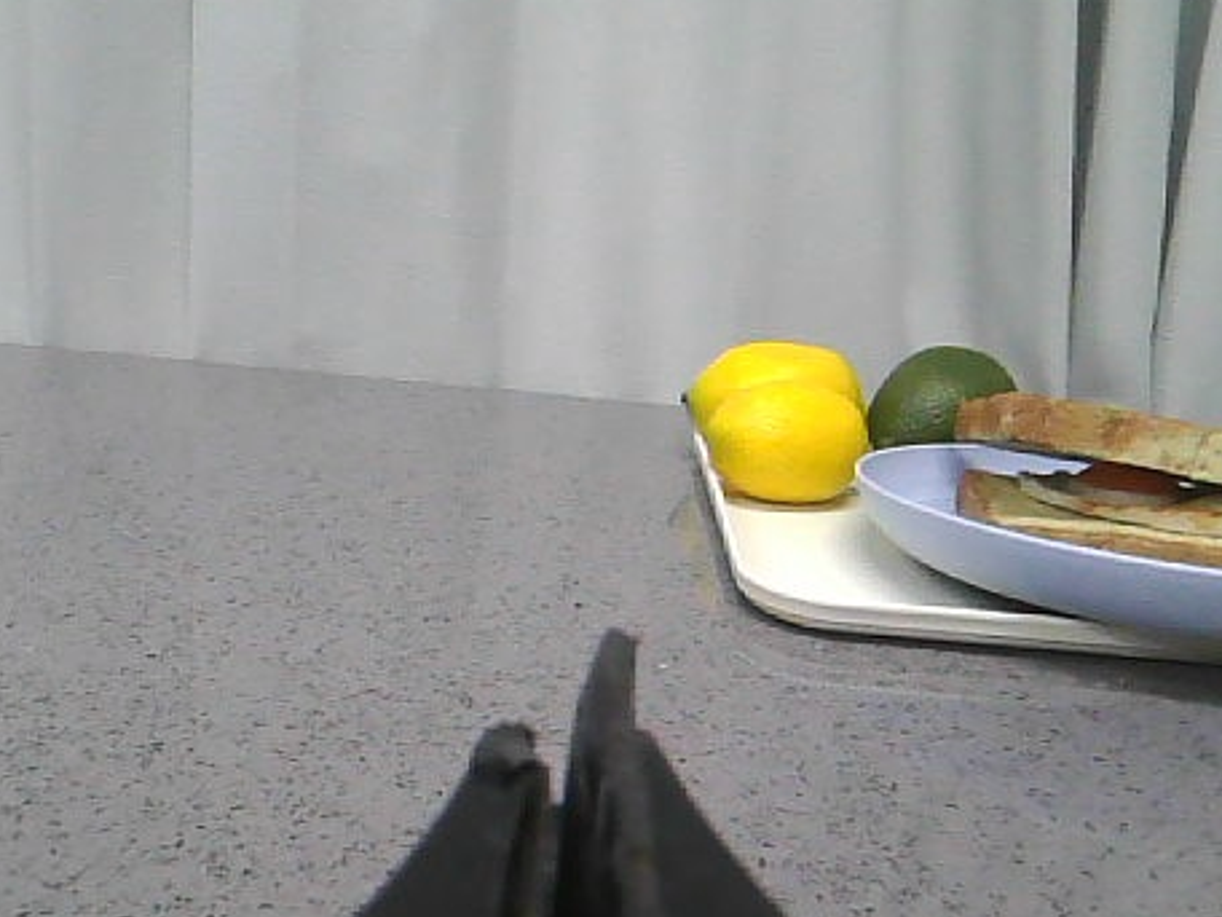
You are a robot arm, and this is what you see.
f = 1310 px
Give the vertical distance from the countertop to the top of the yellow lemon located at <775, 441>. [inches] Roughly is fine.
2
